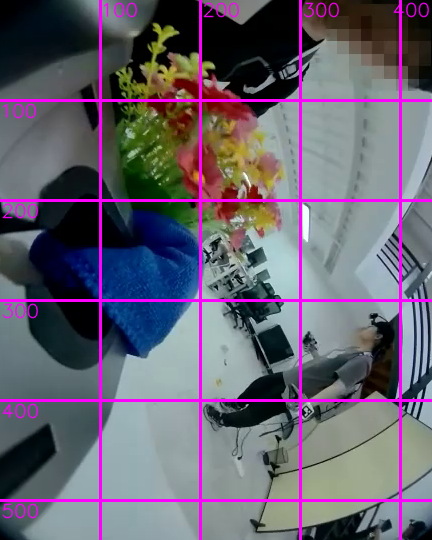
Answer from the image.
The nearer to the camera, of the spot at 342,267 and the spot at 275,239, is the spot at 342,267.
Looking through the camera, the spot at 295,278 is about 3.9 meters away.
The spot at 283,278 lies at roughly 4.1 meters from the camera.
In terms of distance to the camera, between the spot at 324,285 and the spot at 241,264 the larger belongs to the spot at 324,285.
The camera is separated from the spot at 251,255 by 3.1 meters.
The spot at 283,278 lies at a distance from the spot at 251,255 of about 1.6 meters.
